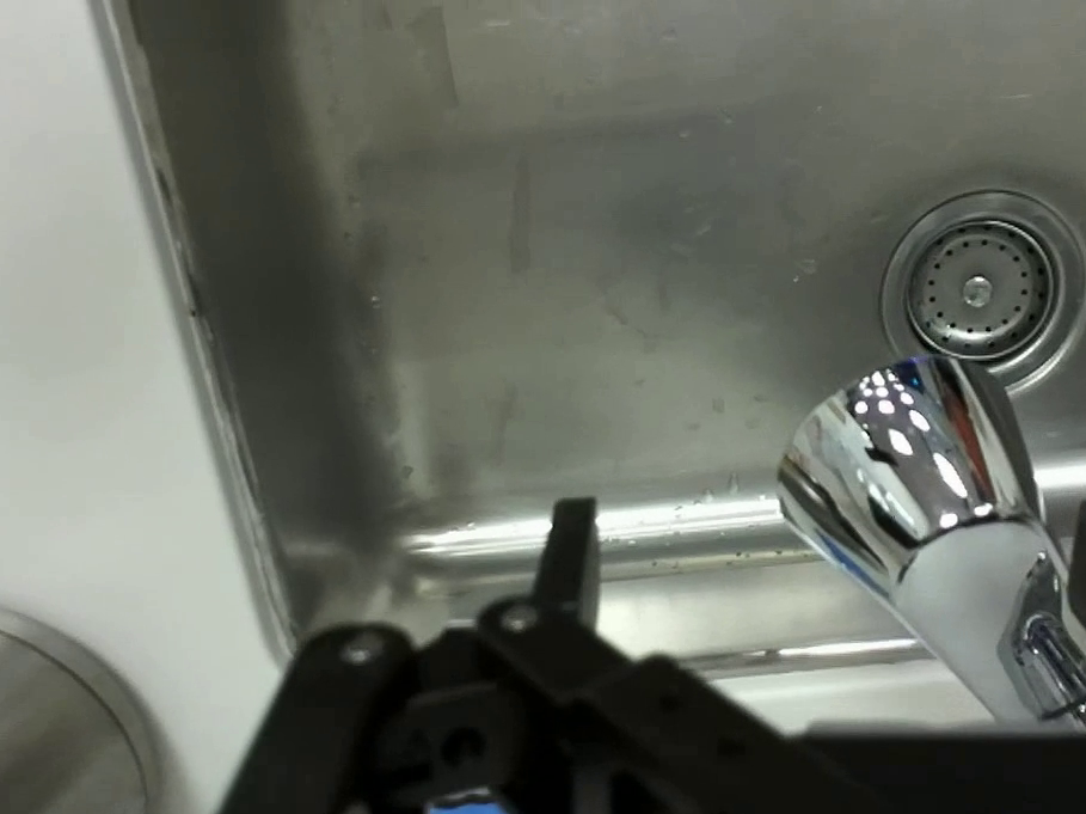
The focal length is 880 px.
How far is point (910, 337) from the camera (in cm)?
49.7
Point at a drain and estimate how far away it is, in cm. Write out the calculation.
Location: (986, 279)
Edge pixels: (895, 253), (1082, 312)
Size in pixels = √((1082 − 895)² + (312 − 253)²) = 196 px
Actual size ≈ 11.3 cm
Distance from the camera = focal length × actual size ÷ size in pixels = 880 × 11.3 ÷ 196 = 50.7 cm
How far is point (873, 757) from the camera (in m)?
0.091
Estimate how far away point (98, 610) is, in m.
0.380
